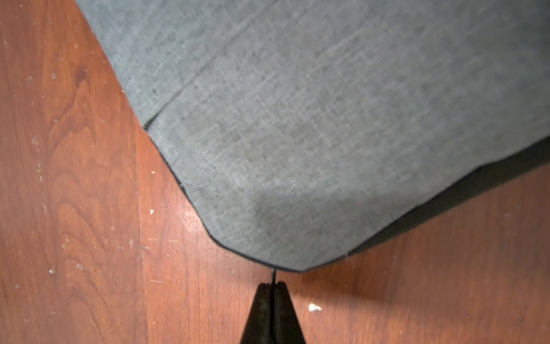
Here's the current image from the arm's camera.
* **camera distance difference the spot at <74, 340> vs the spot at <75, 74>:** 39 mm.
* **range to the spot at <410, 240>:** 96 mm.
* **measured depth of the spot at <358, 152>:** 87 mm.
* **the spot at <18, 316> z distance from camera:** 163 mm.
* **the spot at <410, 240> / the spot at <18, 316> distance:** 265 mm.
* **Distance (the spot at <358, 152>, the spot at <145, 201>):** 112 mm.
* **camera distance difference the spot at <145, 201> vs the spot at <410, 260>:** 24 mm.
